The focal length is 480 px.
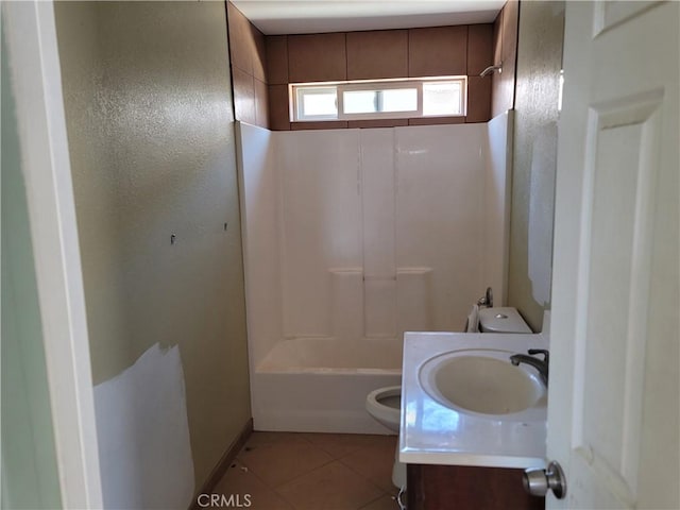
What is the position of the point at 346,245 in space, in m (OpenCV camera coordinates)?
(0.05, -0.06, 3.38)

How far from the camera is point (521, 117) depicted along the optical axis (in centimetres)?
226

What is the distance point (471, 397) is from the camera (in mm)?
1620

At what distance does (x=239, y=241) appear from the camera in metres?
2.72

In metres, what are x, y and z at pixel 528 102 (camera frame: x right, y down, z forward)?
(0.82, -0.66, 2.10)

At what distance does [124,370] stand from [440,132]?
241cm

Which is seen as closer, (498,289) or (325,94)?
(498,289)

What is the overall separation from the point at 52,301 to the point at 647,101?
3.02 ft

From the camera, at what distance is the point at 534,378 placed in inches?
58.4

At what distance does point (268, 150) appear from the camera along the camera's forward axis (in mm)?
3160

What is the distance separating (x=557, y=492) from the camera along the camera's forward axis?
842 millimetres

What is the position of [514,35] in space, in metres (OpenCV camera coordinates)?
(0.85, -1.06, 2.33)

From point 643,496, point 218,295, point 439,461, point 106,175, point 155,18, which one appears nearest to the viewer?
point 643,496

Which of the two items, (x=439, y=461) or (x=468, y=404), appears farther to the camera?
(x=468, y=404)

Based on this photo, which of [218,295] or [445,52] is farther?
[445,52]

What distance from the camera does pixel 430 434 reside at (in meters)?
1.17

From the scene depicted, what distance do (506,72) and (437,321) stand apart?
1.66 m

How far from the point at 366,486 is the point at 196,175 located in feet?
5.44

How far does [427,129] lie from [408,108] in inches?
7.6

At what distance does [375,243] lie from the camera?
11.0 ft

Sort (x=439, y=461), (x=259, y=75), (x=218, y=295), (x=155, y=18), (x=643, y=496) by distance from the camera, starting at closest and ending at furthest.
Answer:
(x=643, y=496) < (x=439, y=461) < (x=155, y=18) < (x=218, y=295) < (x=259, y=75)

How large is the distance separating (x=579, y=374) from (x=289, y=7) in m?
2.50

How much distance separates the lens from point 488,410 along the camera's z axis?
1.60 meters
